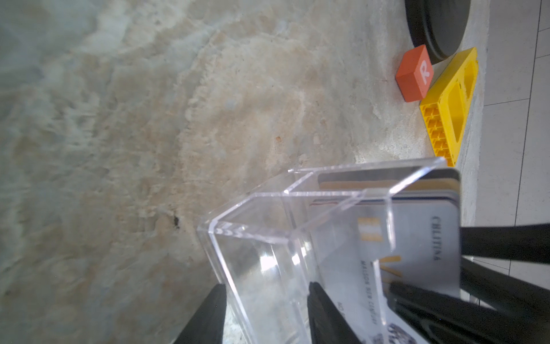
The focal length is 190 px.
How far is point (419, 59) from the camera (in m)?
0.200
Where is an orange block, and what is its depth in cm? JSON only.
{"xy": [415, 72], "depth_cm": 19.5}
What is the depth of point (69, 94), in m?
0.068
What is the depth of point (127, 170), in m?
0.079
